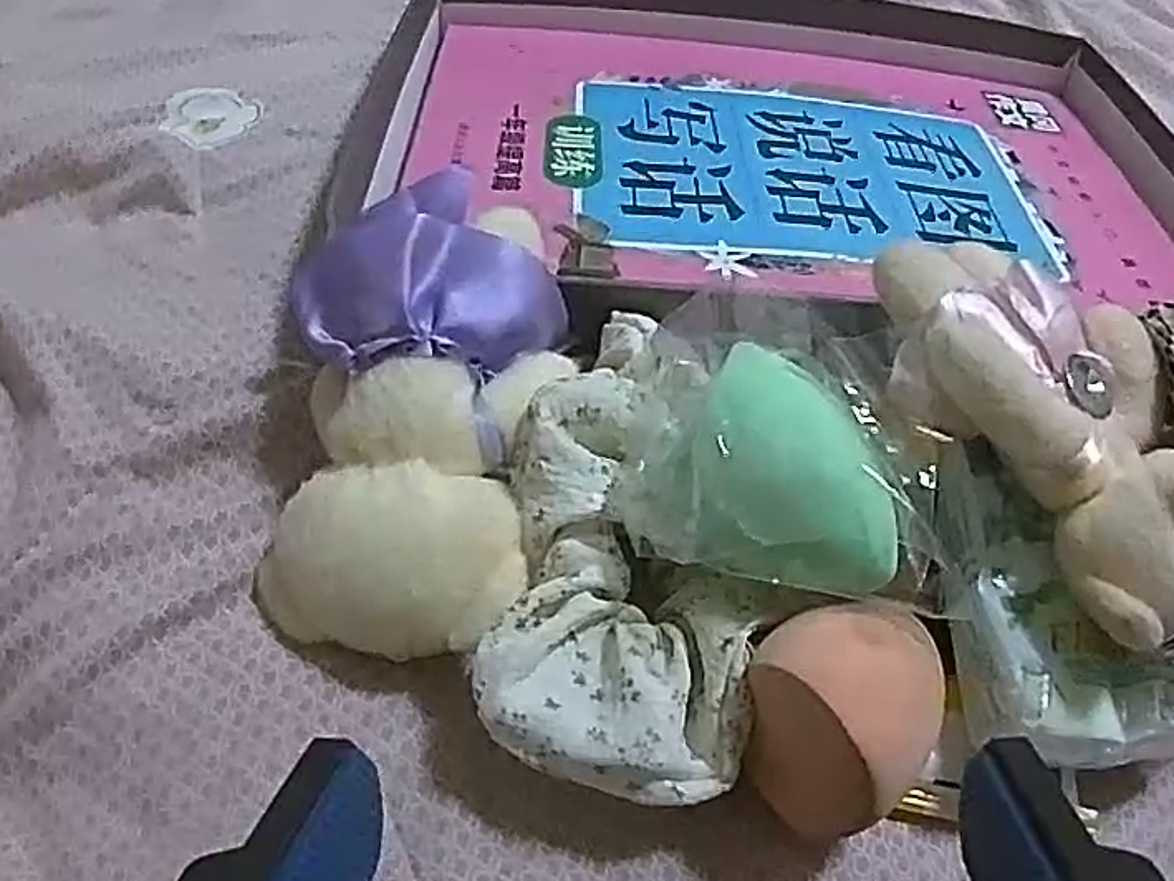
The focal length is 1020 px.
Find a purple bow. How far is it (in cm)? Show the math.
Position in the image: (408, 275)
Endpoints: (313, 350), (519, 247)
Size in the image = sqrt((519 - 313)^2 + (350 - 247)^2) = 230 px
Physical size ≈ 5.0 cm
Depth = focal length * physical size / size in the image = 1020 * 5.0 / 230 = 22.2 cm
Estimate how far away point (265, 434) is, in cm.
22.9
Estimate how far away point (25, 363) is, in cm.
22.3
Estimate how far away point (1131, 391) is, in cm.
21.2
